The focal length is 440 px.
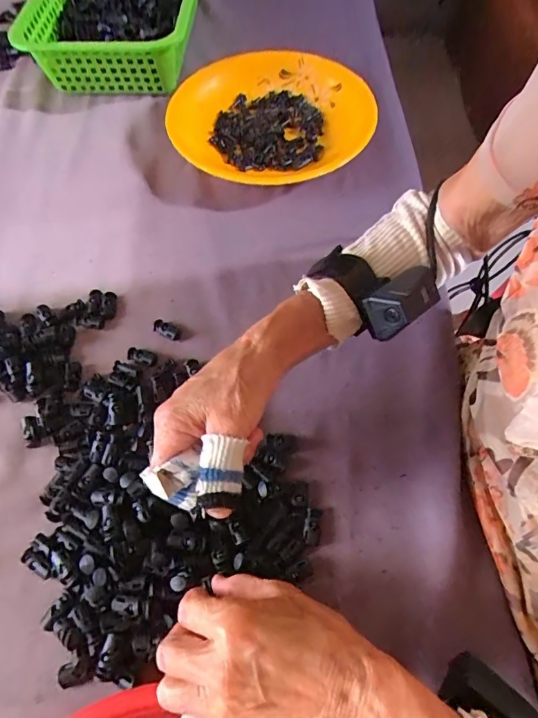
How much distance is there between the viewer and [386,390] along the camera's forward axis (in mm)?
395

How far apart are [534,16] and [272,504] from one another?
1.425 metres

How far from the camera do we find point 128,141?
0.563 meters

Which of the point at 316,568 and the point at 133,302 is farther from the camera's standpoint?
the point at 133,302

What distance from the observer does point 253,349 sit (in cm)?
29.1

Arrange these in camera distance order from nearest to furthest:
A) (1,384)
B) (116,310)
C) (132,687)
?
(132,687) < (1,384) < (116,310)

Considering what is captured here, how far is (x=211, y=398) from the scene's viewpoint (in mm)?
271

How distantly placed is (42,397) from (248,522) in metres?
0.217

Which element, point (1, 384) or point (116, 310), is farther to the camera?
point (116, 310)

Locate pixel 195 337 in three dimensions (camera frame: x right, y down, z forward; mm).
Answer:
(-72, -21, 436)

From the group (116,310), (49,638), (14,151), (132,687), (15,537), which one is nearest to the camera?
(132,687)

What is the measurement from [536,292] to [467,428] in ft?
0.412

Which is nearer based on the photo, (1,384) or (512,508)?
(512,508)

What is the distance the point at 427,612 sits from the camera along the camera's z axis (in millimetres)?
319

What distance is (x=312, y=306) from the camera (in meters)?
0.316

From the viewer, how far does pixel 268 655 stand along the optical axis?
226 millimetres

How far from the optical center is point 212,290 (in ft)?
1.491

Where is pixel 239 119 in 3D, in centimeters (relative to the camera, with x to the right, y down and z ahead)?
(-3.8, -31.2, 57.8)

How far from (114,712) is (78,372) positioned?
26.0cm

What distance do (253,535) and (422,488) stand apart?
0.137 m

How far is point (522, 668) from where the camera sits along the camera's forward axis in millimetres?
297

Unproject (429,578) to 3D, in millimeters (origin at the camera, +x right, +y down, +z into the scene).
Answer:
(119, 162, 328)

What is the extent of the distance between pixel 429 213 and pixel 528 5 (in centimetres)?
118.7
